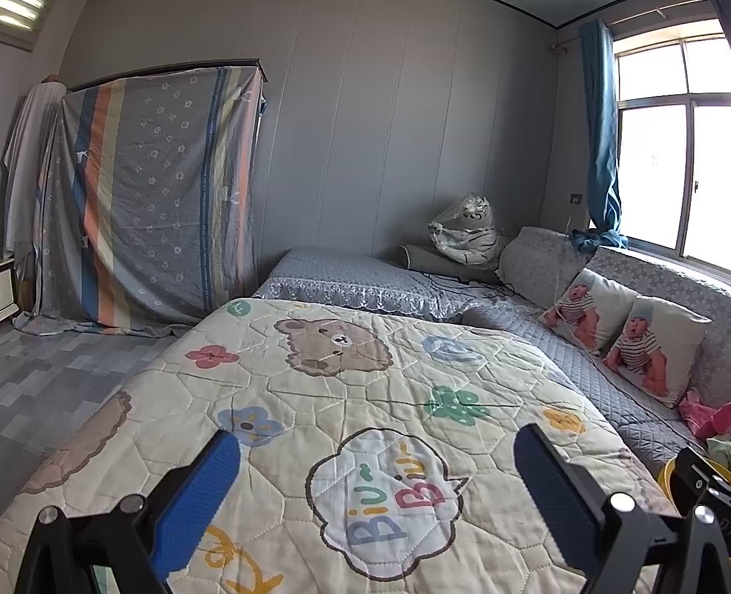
Work out how far the quilt @ (376, 458) is from the surface at (103, 439). In meters, please. Answer in JSON. -> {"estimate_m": 0.30}
I need to know: is the quilt @ (376, 458) nearer the camera than the surface at (89, 357) is? Answer in JSON. -> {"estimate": true}
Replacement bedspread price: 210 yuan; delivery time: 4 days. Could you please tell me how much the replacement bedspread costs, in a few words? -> It costs 210 yuan.
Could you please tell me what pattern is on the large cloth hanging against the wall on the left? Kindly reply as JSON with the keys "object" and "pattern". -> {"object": "hanging cloth", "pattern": "vertical coloured stripes and small white motifs on grey"}
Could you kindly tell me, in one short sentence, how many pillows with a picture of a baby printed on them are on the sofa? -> There are two pillows with a baby printed on them.
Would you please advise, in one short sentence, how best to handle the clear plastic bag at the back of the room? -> Please grip it gently and lift it slowly so the thin plastic doesn't tear.
